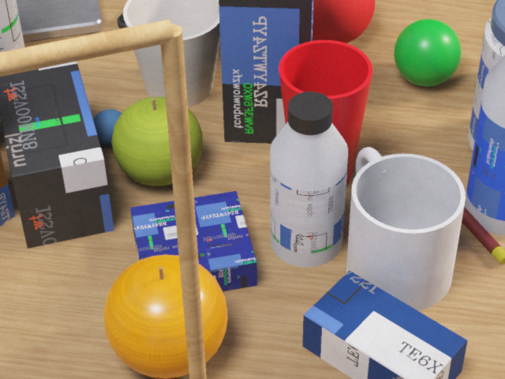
Range to the mug near column 405, row 206?
In this image, the depth of the mug near column 405, row 206 is roughly 32.7 inches.

Which sits in front relative to the camera, pixel column 323, row 320 or the cup near column 194, row 46?
Between pixel column 323, row 320 and the cup near column 194, row 46, the one that comes first in depth is pixel column 323, row 320.

distance the cup near column 194, row 46 and the box near column 379, row 335
Taking depth into account, the cup near column 194, row 46 and the box near column 379, row 335 are 11.7 inches apart.

Work out how far the box near column 379, row 335 is from the camera's viewpoint.
The box near column 379, row 335 lies at roughly 29.3 inches from the camera.

is pixel column 193, row 244 behind the ball near column 428, row 52 depth-wise
True or false?
False

